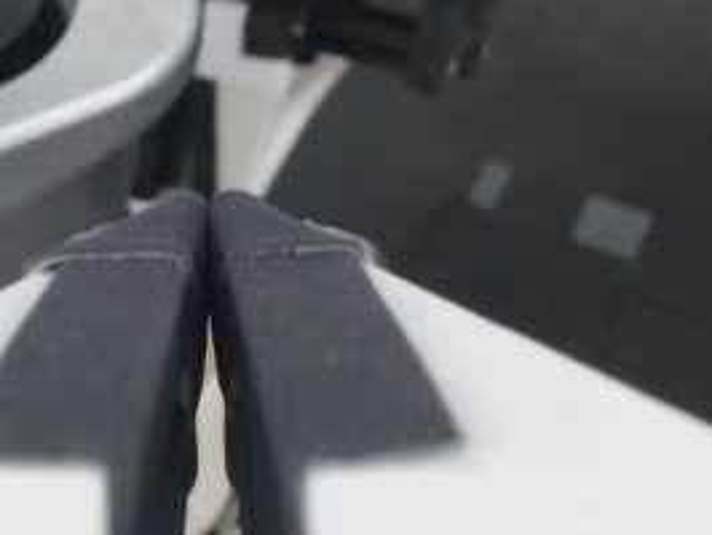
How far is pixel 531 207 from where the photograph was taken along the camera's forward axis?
0.590 metres

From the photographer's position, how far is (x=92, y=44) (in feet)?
0.931

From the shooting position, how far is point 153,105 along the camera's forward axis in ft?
0.944

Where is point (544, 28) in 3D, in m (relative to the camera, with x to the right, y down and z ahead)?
(0.068, -0.087, 0.623)

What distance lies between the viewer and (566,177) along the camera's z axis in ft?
1.949

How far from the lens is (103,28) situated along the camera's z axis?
0.286 m

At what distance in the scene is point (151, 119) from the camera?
291mm

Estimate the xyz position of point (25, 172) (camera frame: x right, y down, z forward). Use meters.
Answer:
(-0.055, -0.016, 0.280)

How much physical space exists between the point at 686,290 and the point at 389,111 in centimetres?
12.2

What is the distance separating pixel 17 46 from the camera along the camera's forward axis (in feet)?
0.922

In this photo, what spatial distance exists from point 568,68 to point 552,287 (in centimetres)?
8.8

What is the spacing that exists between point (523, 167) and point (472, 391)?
1.713 feet

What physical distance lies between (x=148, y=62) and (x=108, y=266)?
0.186 meters

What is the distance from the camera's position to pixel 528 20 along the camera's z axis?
0.626m

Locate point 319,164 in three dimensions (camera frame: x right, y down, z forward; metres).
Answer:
(-0.013, -0.036, 0.603)

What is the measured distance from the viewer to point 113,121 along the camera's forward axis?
28.3 centimetres
